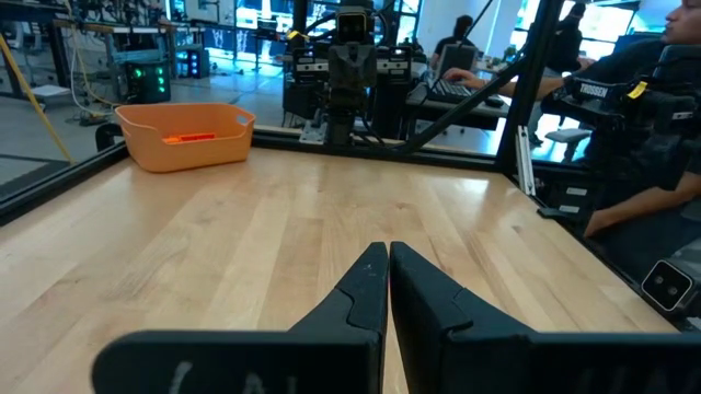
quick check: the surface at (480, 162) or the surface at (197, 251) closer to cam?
the surface at (197, 251)
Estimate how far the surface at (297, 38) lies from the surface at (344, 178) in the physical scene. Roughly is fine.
0.24 meters
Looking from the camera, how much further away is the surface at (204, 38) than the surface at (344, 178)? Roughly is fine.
3.43 meters
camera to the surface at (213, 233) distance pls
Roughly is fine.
0.42 meters
